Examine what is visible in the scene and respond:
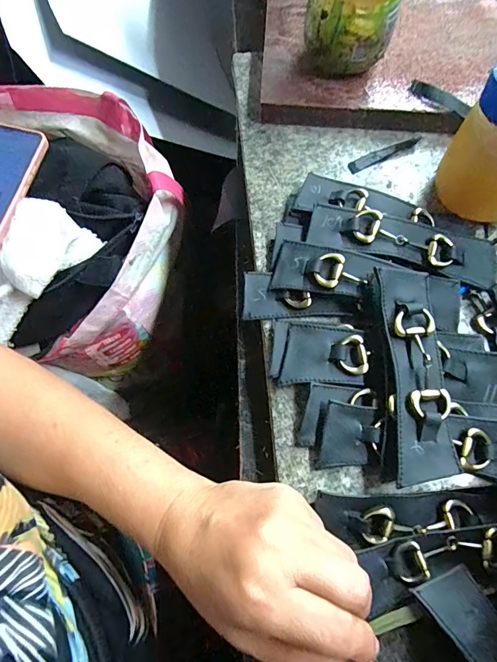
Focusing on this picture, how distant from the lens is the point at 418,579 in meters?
0.236

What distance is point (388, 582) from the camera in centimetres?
23.8

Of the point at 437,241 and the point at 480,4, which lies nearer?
the point at 437,241

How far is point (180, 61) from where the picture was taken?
0.933m

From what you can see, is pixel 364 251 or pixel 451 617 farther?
pixel 364 251

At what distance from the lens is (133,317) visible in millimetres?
414

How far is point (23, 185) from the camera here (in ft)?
1.265

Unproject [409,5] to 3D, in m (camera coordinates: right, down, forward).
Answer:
(0.156, -0.315, 0.382)

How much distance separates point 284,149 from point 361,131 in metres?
0.071

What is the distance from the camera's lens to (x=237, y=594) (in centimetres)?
18.5

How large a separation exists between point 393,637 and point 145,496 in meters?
0.169

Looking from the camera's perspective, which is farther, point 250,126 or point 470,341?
point 250,126

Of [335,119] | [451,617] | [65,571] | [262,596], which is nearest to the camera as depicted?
[262,596]

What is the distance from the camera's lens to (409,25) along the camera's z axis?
1.215ft

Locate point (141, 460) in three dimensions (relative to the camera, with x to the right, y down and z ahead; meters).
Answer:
(-0.071, 0.086, 0.261)

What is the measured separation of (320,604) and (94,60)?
2.425 ft

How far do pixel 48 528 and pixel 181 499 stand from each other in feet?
0.361

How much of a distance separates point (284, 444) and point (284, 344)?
66 millimetres

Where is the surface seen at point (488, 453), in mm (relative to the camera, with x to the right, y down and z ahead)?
(147, 75, 241)

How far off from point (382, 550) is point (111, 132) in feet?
1.566

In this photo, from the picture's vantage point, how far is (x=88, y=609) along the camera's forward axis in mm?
263

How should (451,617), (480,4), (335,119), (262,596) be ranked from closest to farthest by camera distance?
(262,596) < (451,617) < (335,119) < (480,4)

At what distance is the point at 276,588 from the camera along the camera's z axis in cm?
18.2
